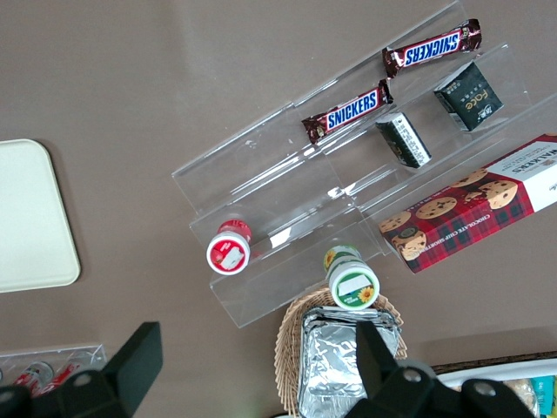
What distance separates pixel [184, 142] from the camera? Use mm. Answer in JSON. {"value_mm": 550}
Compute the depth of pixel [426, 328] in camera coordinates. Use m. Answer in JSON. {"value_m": 0.637}
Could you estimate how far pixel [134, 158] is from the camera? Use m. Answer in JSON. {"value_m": 0.553}
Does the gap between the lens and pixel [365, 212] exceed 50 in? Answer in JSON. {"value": false}
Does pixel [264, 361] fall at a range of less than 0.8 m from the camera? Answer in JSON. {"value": true}
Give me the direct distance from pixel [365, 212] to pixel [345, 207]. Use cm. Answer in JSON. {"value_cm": 6.4}
